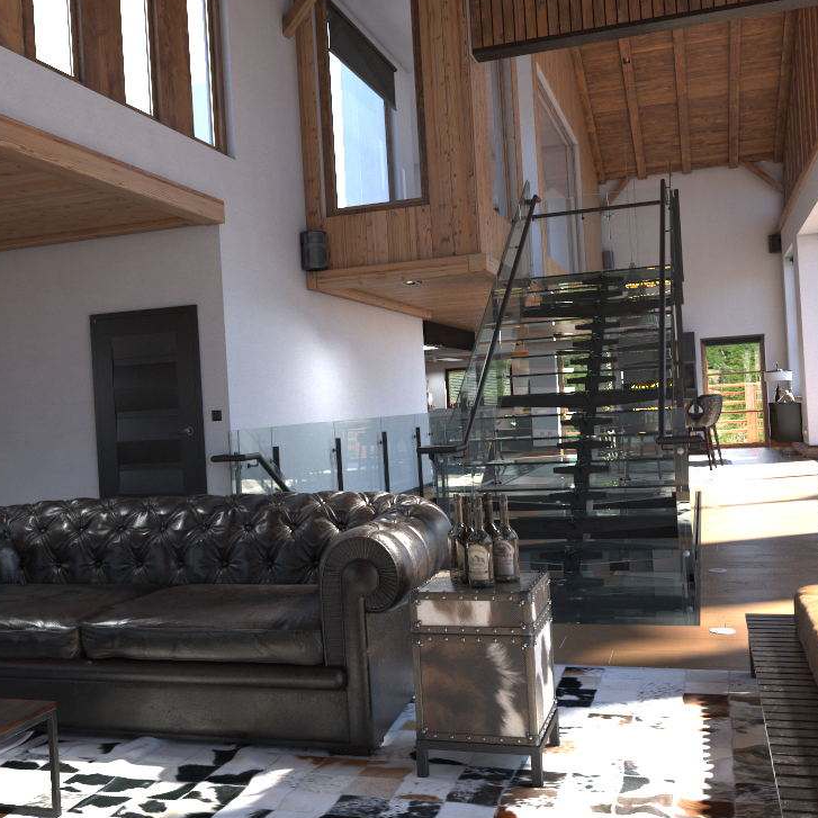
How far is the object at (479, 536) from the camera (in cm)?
323.0
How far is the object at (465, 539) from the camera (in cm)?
332.6
